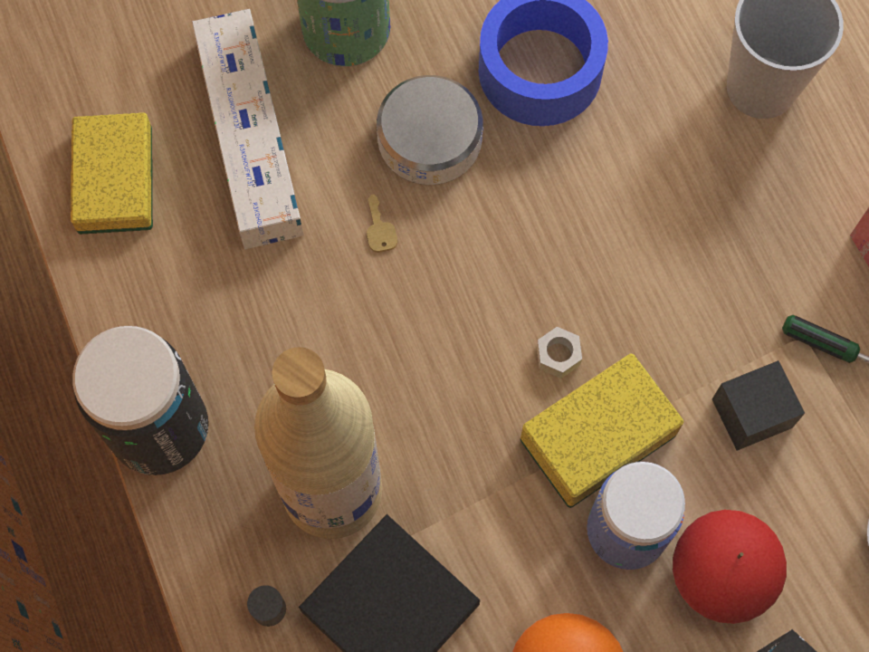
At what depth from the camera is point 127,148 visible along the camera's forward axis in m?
1.231

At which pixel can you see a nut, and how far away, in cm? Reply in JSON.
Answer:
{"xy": [563, 340], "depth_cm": 119.4}

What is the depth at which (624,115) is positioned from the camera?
4.161 ft

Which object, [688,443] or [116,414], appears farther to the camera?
[688,443]

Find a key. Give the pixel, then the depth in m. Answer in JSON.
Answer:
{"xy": [380, 230], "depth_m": 1.232}

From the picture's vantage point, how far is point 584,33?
1.256 metres

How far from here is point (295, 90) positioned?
1.276 meters

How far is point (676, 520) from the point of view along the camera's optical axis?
41.58 inches

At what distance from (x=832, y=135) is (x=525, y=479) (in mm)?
386

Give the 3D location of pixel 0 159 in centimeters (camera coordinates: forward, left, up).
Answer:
(222.9, 62.7, 24.0)

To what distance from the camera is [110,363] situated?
3.458 ft

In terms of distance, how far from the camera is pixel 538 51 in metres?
1.288

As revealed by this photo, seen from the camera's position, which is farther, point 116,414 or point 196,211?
point 196,211

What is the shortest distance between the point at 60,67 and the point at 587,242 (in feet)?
1.514

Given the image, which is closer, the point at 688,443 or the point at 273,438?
the point at 273,438

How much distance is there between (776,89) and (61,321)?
1244 mm

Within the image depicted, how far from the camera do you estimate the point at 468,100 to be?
123.4cm

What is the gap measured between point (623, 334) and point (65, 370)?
1130 millimetres

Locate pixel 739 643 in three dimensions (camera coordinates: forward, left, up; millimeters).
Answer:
(1129, -223, -232)
